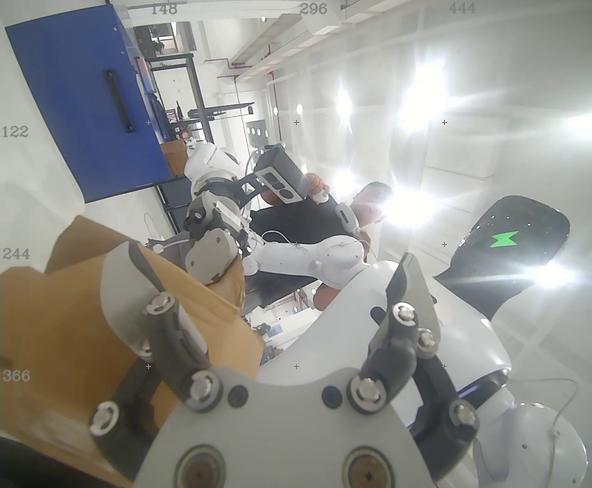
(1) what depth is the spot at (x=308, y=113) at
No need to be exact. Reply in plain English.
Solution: In this image, the depth of the spot at (x=308, y=113) is roughly 22 ft.
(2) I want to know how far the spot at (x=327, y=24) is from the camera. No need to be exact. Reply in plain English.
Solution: Relative to the camera, the spot at (x=327, y=24) sits at a depth of 16 ft.
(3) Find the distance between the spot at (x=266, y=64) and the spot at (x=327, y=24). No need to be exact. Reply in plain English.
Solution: The Euclidean distance from the spot at (x=266, y=64) to the spot at (x=327, y=24) measures 8 ft.
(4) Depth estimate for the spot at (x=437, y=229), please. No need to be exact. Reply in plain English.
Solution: The range from the camera to the spot at (x=437, y=229) is 16 ft.
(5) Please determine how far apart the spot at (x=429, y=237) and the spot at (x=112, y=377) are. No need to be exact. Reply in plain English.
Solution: Taking depth into account, the spot at (x=429, y=237) and the spot at (x=112, y=377) are 20 ft apart.
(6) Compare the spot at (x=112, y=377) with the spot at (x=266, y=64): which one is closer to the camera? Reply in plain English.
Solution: Of the spot at (x=112, y=377) and the spot at (x=266, y=64), the camera is closer to the spot at (x=112, y=377).
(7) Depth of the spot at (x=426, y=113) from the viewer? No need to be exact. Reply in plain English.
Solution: The spot at (x=426, y=113) is at a depth of 15 ft.
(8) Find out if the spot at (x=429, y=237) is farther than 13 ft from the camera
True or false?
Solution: true
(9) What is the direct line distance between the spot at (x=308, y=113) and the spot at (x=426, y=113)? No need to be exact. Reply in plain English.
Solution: Measured in 3D, the distance from the spot at (x=308, y=113) to the spot at (x=426, y=113) is 12 ft.
